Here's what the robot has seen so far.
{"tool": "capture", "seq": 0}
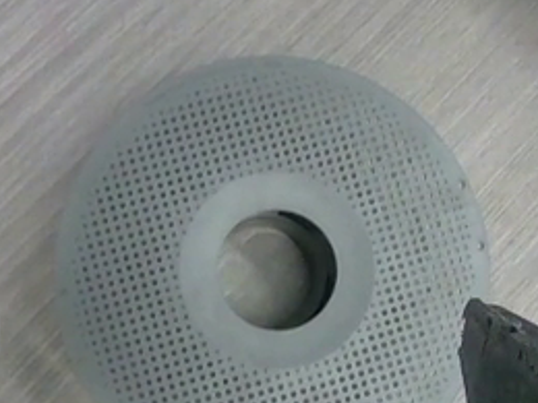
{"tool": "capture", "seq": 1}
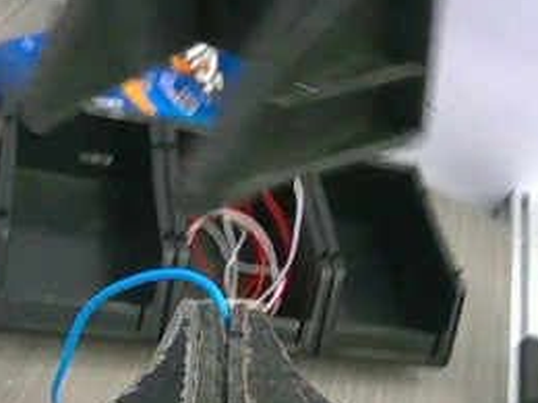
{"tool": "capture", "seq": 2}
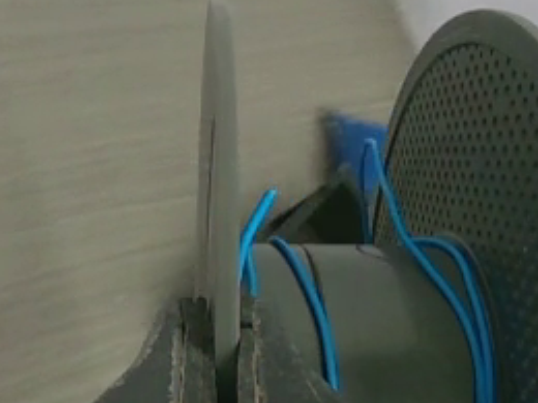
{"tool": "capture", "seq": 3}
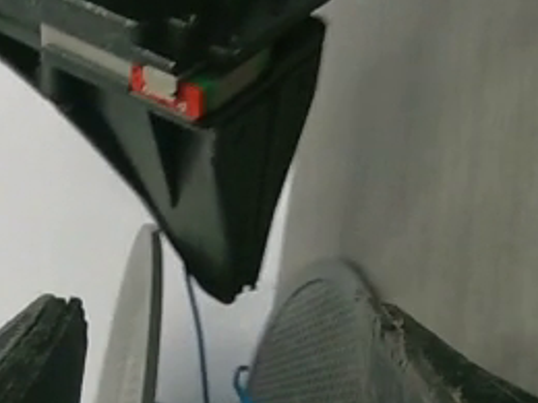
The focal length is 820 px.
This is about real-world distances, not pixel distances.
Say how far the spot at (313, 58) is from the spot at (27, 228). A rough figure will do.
Roughly 21 cm
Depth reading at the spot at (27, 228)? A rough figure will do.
Roughly 38 cm
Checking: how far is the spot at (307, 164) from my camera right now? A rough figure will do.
Roughly 33 cm
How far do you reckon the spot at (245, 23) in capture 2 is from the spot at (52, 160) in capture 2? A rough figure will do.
Roughly 25 cm
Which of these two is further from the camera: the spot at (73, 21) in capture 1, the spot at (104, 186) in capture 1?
The spot at (104, 186) in capture 1
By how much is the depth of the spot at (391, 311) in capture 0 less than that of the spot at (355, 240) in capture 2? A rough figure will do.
29 cm
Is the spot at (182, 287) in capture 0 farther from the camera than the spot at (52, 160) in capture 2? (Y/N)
N
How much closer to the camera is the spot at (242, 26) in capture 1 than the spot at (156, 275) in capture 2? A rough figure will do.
33 cm
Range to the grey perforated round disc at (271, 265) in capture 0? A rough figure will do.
Roughly 43 cm
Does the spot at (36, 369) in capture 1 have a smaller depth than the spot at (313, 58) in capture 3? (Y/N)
N
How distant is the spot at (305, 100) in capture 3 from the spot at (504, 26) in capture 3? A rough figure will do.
Roughly 6 cm
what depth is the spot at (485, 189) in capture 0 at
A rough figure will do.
Roughly 46 cm
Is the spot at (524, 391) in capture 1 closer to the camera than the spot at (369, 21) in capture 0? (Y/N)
N
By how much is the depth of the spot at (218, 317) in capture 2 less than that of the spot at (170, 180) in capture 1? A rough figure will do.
48 cm
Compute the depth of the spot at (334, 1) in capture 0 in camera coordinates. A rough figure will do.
Roughly 46 cm
